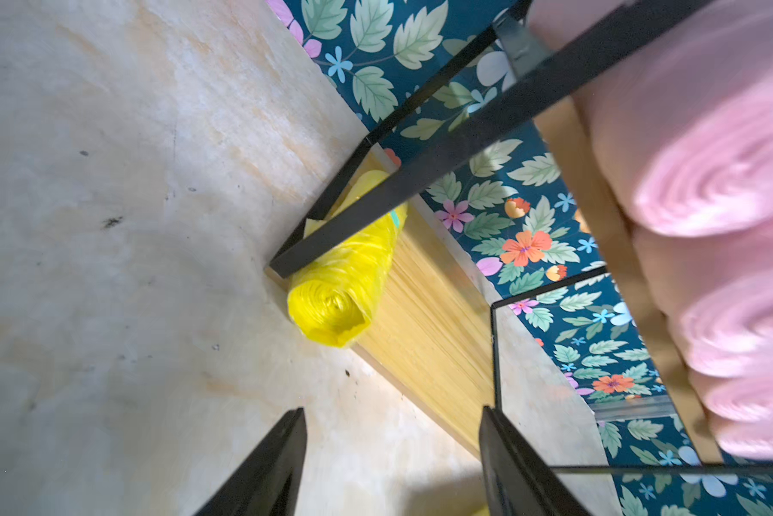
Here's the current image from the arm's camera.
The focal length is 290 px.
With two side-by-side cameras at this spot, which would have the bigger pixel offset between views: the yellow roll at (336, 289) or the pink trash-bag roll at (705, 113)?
the pink trash-bag roll

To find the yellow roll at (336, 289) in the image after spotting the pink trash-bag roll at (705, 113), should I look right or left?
left

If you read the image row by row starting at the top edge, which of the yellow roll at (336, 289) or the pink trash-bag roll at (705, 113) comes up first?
the pink trash-bag roll

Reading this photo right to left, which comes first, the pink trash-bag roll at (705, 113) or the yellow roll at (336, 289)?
the pink trash-bag roll

